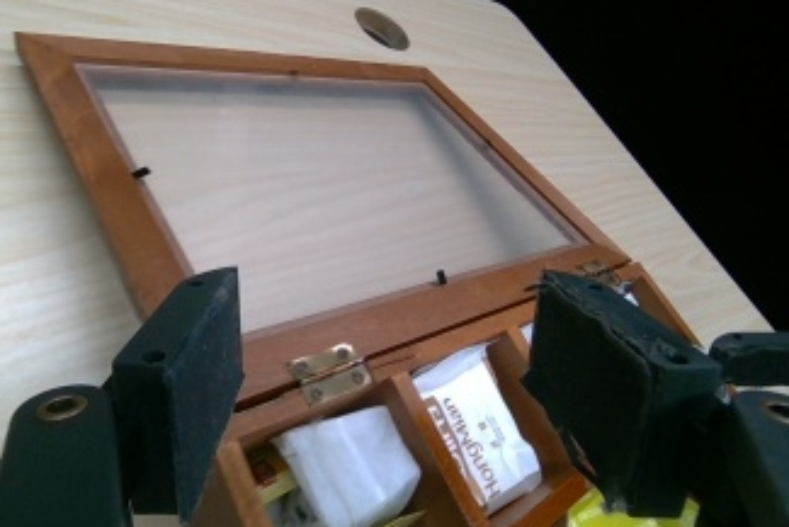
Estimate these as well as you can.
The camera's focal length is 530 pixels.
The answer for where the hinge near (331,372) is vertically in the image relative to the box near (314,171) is down.
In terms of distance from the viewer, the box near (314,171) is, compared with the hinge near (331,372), farther.
